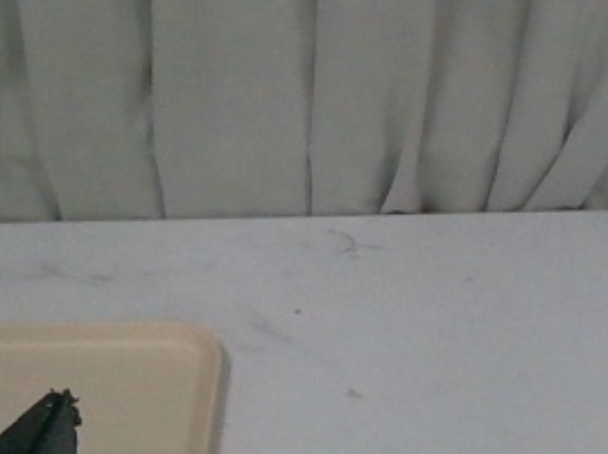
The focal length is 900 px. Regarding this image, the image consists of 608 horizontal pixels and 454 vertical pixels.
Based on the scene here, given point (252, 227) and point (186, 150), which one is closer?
point (186, 150)

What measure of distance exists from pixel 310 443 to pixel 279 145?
210 millimetres

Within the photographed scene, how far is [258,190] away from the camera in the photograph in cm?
61.2

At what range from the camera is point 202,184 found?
23.89 inches

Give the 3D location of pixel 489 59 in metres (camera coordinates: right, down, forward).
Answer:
(0.115, -0.104, 0.552)

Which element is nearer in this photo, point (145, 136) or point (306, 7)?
point (306, 7)

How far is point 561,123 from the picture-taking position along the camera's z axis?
56.9 centimetres

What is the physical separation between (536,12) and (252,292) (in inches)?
9.44

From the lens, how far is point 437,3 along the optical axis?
51.2 centimetres

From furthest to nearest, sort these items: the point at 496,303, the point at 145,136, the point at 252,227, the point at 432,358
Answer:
the point at 252,227, the point at 145,136, the point at 496,303, the point at 432,358

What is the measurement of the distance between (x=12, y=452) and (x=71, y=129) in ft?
1.66

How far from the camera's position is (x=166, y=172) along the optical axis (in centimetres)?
59.9

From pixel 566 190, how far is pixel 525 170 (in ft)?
0.12

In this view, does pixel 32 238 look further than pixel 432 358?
Yes

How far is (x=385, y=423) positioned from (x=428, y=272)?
13.7 centimetres

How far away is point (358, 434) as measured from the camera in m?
0.46

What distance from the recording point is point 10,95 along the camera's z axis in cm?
56.7

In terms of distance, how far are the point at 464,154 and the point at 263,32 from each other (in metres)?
0.16

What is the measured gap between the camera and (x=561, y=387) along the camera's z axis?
18.95 inches

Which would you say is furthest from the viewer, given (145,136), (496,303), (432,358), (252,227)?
(252,227)

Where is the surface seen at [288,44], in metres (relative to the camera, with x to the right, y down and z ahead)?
(-0.009, -0.110, 0.536)

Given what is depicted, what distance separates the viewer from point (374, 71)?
540 mm

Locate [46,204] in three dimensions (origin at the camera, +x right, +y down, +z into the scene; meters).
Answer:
(-0.177, -0.016, 0.627)
